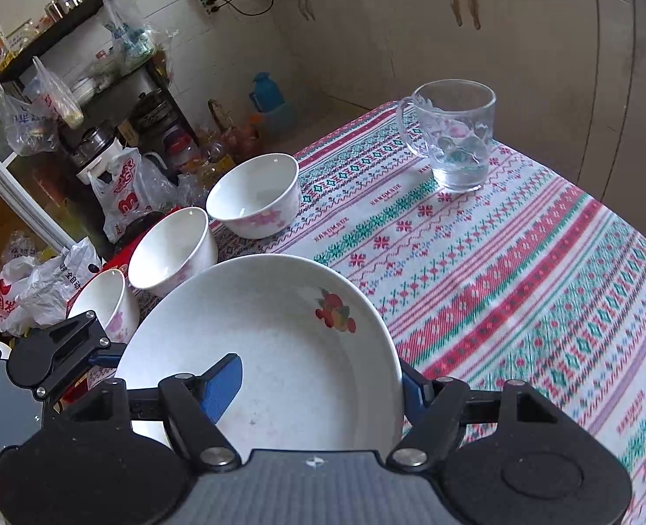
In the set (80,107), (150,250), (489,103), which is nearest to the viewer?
(489,103)

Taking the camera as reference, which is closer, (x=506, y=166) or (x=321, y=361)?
(x=321, y=361)

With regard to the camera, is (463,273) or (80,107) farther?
(80,107)

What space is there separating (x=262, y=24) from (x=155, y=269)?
1693 millimetres

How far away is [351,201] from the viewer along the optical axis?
35.4 cm

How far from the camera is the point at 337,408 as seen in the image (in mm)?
140

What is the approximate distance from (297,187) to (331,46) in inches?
51.53

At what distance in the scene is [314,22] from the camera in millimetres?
1207

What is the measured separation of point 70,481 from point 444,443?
0.255 ft

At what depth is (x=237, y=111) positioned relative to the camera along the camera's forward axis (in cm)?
164.3

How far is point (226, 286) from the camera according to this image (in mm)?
183

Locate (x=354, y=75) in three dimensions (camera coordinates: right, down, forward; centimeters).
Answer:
(14.4, -85.2, 130.4)

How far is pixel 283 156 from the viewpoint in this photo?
36.1 cm

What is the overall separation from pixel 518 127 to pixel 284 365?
96.2 centimetres

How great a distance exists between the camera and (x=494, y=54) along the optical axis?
0.664 meters

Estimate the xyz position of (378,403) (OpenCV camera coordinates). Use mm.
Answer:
(23, 58, 124)

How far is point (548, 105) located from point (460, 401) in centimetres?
89.8

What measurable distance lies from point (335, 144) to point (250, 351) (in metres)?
0.346

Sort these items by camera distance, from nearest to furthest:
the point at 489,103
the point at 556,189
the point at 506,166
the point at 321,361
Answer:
the point at 321,361
the point at 489,103
the point at 556,189
the point at 506,166

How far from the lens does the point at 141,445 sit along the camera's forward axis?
0.170 ft

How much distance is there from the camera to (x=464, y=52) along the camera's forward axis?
2.451ft

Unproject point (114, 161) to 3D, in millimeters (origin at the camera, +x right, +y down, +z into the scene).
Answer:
(-792, -406, 1027)

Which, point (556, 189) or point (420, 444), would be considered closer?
point (420, 444)
